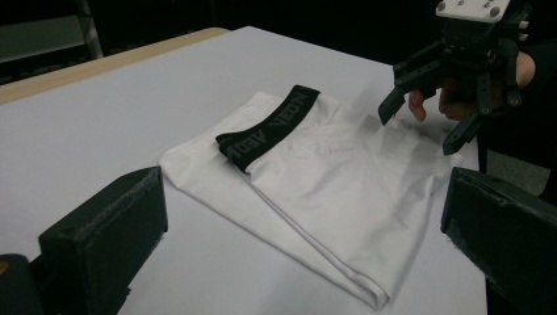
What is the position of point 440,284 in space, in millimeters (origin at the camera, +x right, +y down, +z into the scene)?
(122, 96, 214)

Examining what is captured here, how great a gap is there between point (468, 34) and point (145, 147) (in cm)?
32.6

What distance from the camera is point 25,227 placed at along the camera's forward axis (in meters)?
0.209

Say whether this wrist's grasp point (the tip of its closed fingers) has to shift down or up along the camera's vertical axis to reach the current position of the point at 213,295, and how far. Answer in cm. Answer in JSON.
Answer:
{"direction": "down", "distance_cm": 8.4}

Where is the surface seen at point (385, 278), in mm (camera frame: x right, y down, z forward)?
(80, 90, 211)

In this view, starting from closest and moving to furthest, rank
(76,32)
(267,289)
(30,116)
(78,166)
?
1. (267,289)
2. (78,166)
3. (30,116)
4. (76,32)

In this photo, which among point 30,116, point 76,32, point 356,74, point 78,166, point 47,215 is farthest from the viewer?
point 76,32

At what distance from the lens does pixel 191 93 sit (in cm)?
39.0

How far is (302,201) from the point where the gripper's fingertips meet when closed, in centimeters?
15.2

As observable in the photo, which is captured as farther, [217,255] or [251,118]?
[251,118]

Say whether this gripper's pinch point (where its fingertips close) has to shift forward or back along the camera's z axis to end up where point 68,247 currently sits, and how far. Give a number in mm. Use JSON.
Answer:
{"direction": "back", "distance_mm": 61}

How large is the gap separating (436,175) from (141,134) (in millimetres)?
319

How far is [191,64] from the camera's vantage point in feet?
1.518

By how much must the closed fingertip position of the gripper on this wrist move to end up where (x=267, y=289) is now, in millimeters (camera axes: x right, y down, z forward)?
(-17, 83, 82)

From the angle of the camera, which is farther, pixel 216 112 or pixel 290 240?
pixel 216 112

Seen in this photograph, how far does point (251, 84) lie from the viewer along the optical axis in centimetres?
43.1

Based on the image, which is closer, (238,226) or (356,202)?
(238,226)

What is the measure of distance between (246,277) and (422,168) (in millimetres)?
231

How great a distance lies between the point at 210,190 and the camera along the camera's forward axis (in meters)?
0.253

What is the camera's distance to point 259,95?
15.11 inches

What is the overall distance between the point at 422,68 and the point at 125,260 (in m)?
0.330

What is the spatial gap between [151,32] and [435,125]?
210.6cm

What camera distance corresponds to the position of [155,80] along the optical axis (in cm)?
40.7

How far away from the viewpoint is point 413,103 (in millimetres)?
329

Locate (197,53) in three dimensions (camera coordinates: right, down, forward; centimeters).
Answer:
(-14.4, -18.6, 50.4)

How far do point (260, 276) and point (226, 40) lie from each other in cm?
49.7

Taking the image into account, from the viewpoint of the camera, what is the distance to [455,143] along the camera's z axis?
258 millimetres
